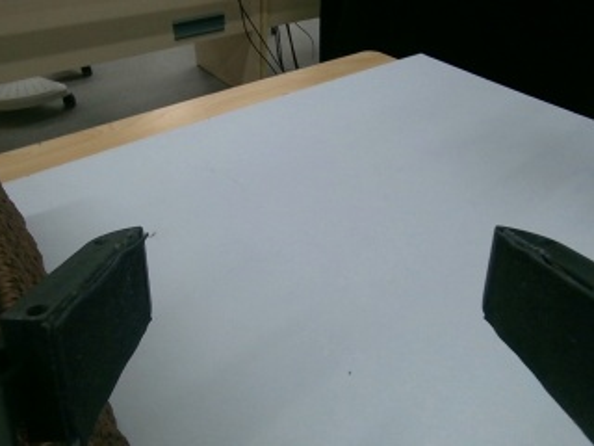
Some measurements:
Question: Which is the more faraway one, the spot at x=242, y=67 or the spot at x=253, y=93? Answer in JSON.
Answer: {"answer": "spot at x=242, y=67"}

Question: At what distance from the camera does the spot at x=290, y=101 appear? (in inches) Answer in JSON.
Answer: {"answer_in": 20.3}

Question: Which is the more faraway one, the spot at x=142, y=417 or the spot at x=387, y=162? Answer in JSON.
Answer: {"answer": "spot at x=387, y=162"}

Question: How far are the spot at x=290, y=101 and the spot at x=431, y=361 from each other? (in inches) Answer in JSON.
Answer: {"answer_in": 14.4}

Question: Depth ordering question: the spot at x=431, y=361 in front of the spot at x=186, y=67 relative to the camera? Answer in JSON.
Answer: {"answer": true}

Question: Kindly provide the distance between the spot at x=387, y=162 and the spot at x=186, y=67. (in inches) Answer in JSON.
Answer: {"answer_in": 70.7}

